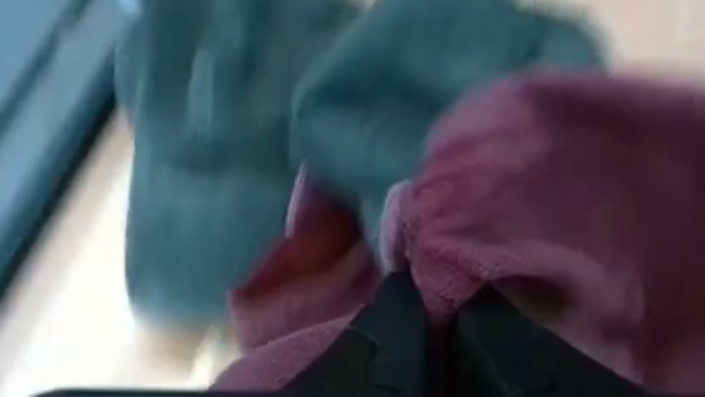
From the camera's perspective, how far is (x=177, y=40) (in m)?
0.347

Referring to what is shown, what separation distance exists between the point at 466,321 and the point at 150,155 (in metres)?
0.293

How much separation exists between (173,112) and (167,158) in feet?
0.099

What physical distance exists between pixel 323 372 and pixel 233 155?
0.272 m

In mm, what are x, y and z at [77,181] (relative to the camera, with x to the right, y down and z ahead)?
(-207, -13, 415)

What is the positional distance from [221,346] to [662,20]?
37.4 cm

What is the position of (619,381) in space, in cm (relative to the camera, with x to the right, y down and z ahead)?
(3.1, 2.1, 6.0)

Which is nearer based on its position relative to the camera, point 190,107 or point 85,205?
point 190,107

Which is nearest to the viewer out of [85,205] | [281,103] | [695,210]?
[695,210]

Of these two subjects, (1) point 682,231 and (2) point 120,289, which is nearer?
(1) point 682,231

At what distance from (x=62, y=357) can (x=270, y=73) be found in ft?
0.734

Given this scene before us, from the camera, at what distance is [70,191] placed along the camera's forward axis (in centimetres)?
41.2

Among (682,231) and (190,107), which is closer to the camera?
(682,231)

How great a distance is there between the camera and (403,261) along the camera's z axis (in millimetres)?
98

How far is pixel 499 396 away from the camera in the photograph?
6.1 centimetres

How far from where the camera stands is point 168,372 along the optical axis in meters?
0.327

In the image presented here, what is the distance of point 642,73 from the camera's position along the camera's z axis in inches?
14.03

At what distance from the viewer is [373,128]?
0.257 metres

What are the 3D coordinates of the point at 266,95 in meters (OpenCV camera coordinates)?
(-0.052, -0.063, 0.334)

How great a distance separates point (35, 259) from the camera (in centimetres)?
38.9

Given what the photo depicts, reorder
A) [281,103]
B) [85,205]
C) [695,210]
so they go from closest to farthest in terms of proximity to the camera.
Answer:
[695,210], [281,103], [85,205]

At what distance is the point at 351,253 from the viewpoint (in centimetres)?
27.5

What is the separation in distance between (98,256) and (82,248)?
0.017 meters
